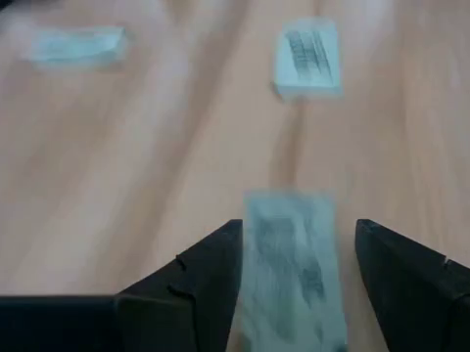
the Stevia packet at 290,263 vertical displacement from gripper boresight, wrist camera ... 1cm down
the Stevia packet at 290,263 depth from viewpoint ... 11cm
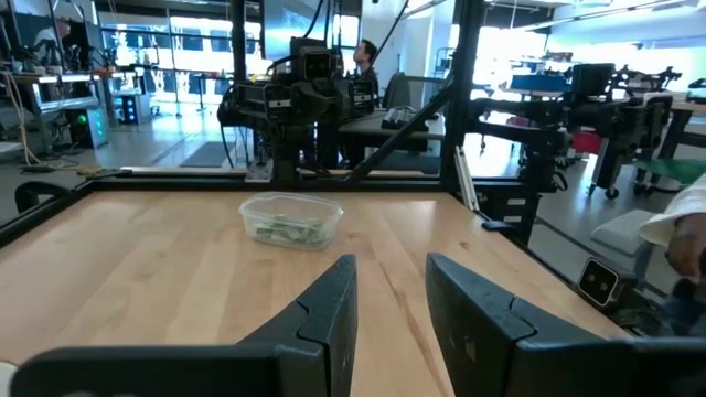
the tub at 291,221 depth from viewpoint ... 51cm
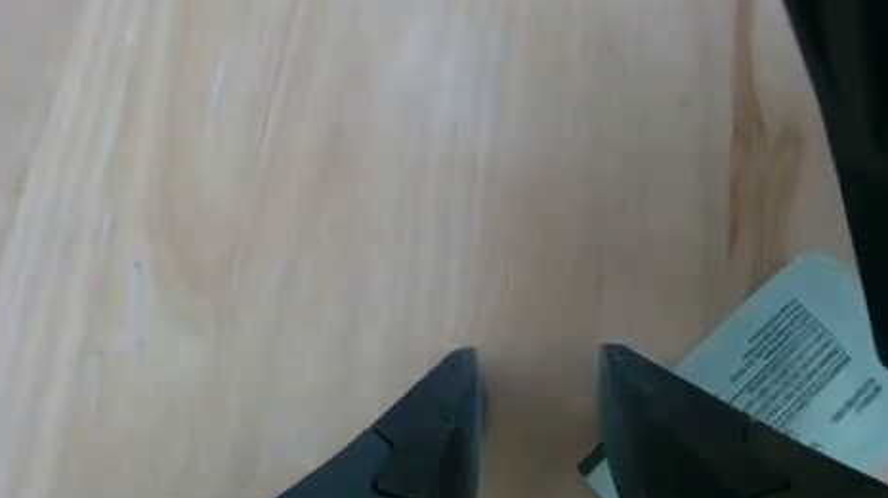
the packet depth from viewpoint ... 10cm
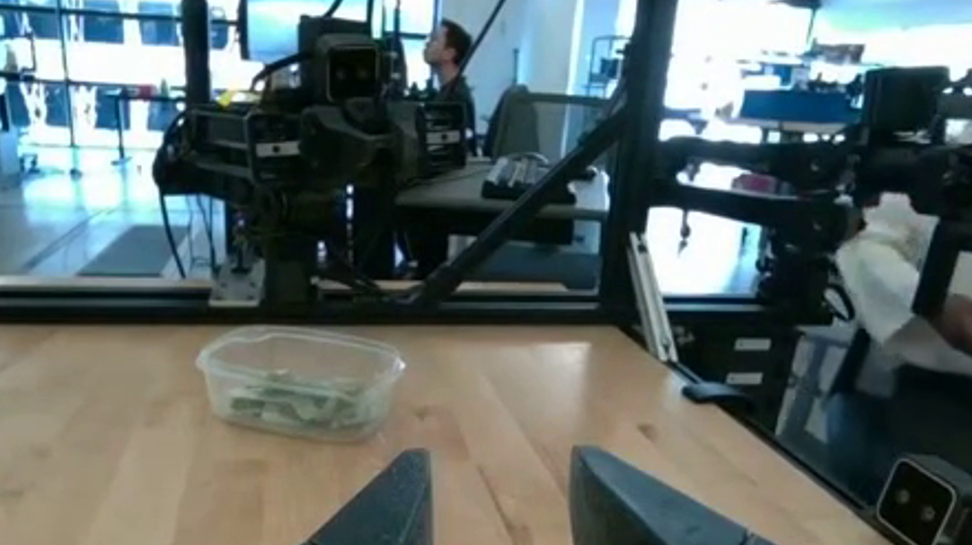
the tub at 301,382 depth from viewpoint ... 51cm
